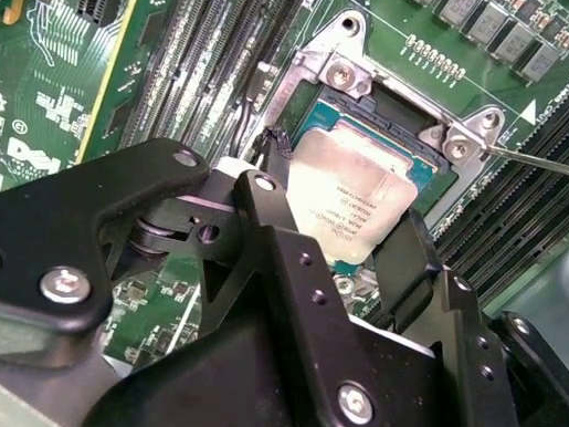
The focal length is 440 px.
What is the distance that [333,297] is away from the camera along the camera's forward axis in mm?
79

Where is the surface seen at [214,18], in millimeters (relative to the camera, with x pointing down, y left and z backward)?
(-59, 21, -134)

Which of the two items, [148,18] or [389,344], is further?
[148,18]

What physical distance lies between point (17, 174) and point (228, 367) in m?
0.15

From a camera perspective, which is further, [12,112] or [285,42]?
[12,112]

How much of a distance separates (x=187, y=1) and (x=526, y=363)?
5.32 inches

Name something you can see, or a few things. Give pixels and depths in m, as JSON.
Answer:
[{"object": "open dark socket", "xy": [419, 155], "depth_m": 0.149}, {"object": "cpu", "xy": [351, 196], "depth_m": 0.142}]

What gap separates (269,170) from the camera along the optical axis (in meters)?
0.12

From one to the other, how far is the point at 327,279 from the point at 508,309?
0.13 meters

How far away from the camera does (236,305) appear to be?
0.09 m

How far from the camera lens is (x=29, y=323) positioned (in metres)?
0.06

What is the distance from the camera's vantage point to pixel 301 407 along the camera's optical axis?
60 mm

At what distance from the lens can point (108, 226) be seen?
0.08 metres

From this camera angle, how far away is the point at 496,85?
13.8 centimetres

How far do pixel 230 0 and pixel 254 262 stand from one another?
8.5 centimetres

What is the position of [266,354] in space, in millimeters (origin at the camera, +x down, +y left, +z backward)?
(22, 3, -69)

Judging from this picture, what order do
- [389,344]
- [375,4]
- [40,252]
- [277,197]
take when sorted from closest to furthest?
[40,252] < [389,344] < [277,197] < [375,4]

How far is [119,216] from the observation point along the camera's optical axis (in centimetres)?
8.2
